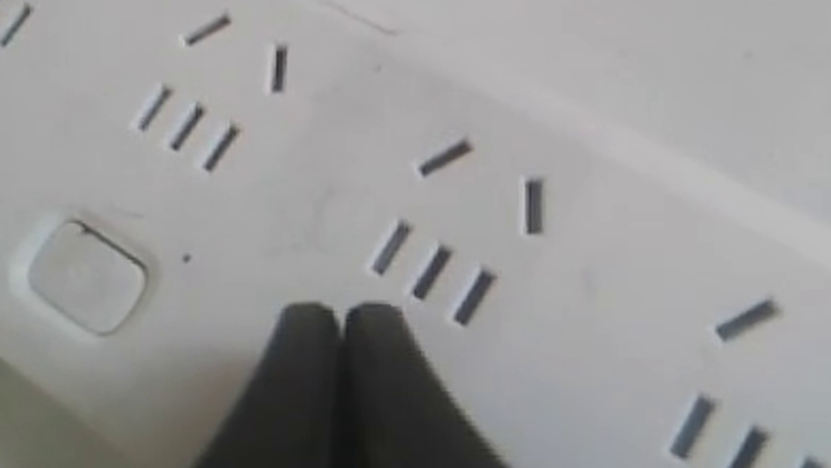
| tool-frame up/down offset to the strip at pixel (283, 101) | up: 3cm |
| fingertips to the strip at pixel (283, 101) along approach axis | 3cm |
